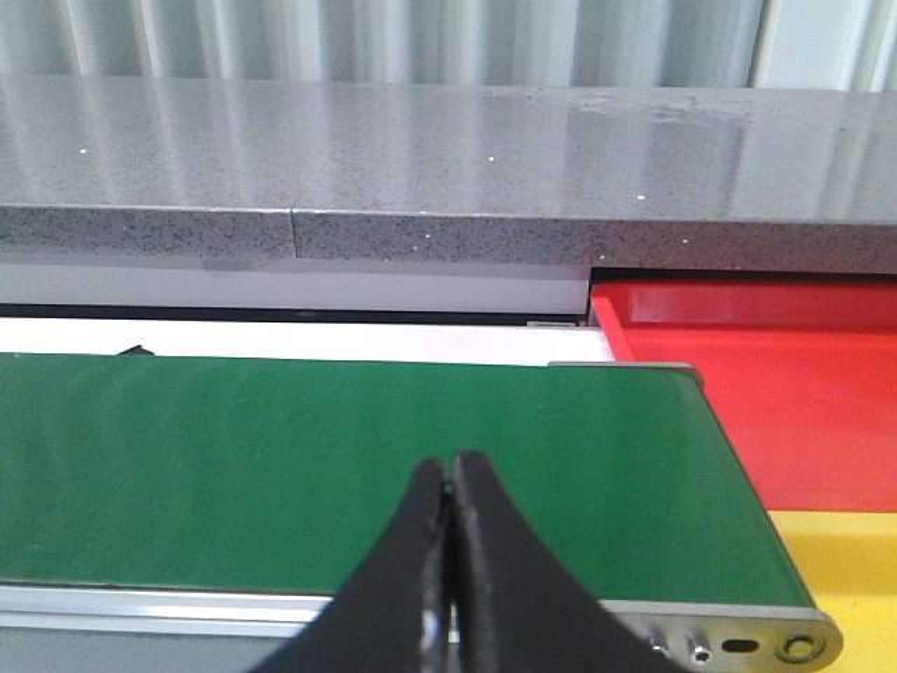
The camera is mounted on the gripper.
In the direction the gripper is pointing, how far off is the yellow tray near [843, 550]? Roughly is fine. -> 16 centimeters
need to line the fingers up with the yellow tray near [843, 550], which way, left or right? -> Right
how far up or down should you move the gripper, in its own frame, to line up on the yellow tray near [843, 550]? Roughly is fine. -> 13 centimeters down
